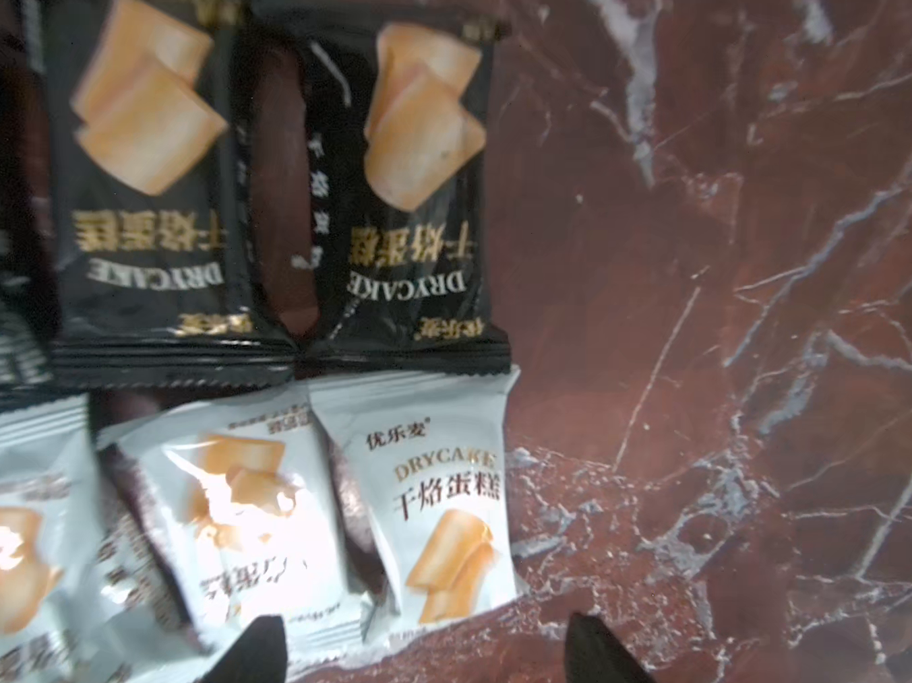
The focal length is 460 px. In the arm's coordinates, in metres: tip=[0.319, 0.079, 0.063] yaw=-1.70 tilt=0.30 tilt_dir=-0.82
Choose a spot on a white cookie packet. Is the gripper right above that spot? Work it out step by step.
White cookie packet: at (222, 465)
Spot straight below the gripper: (408, 562)
Gap right in the picture ~ -0.045 m
Gap up in the picture ~ 0.025 m
Picture right, in the arm's axes = (cos(yaw), sin(yaw)) = (cos(-1.70), sin(-1.70)) = (-0.129, -0.992)
Picture up, in the arm's axes = (-sin(yaw), cos(yaw)) = (0.992, -0.129)
Move = gap right * picture right + gap up * picture up = -0.045 * (-0.129, -0.992) + 0.025 * (0.992, -0.129) = (0.031, 0.041) m
Goal = tip + move = (0.319, 0.079) + (0.031, 0.041) = (0.350, 0.120) m
Length of the move = sqrt(0.031**2 + 0.041**2) = 0.051 m
Lined up (within 0.02 m)? 0.051 >= 0.02, so no
